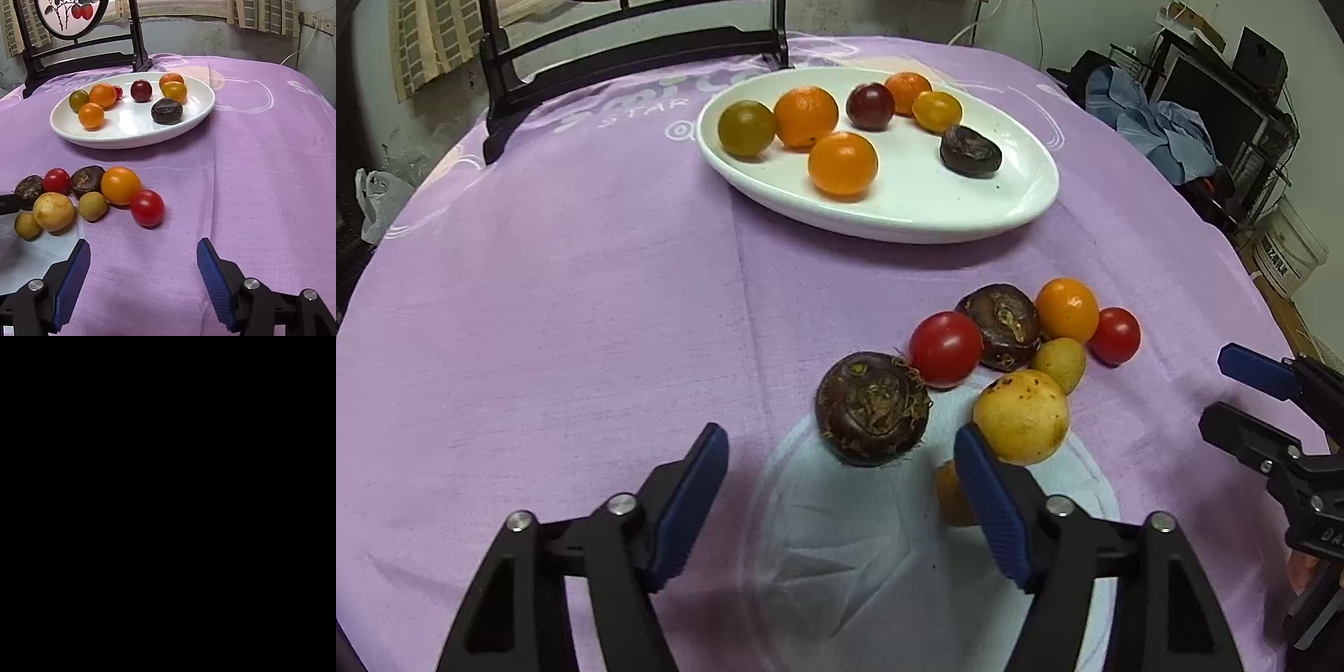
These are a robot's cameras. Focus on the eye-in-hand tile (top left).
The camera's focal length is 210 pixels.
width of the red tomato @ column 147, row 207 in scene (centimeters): 2.8
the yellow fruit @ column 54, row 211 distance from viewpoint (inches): 6.8
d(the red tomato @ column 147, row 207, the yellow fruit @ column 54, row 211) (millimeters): 81
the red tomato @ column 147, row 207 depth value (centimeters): 17.1
